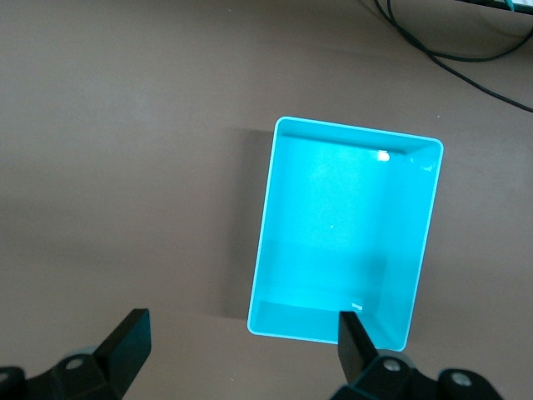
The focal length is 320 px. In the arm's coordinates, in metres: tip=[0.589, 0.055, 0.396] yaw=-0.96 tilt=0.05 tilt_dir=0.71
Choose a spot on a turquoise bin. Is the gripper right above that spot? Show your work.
Turquoise bin: at (351, 197)
Spot straight below the gripper: (260, 230)
Error right in the image ≈ 0.156 m
Error up in the image ≈ 0.038 m
Image right, in the arm's axes = (cos(yaw), sin(yaw)) = (cos(-0.96), sin(-0.96)) = (0.574, -0.819)
Image up, in the arm's axes = (-sin(yaw), cos(yaw)) = (0.819, 0.574)
Move = error right × image right + error up × image up = 0.156 × (0.574, -0.819) + 0.038 × (0.819, 0.574) = (0.121, -0.106) m
New position = tip + move = (0.589, 0.055) + (0.121, -0.106) = (0.710, -0.051) m
Length of the move = √(0.121² + (-0.106)²) = 0.161 m
Lined up (within 0.02 m)? 0.161 ≥ 0.02, so no
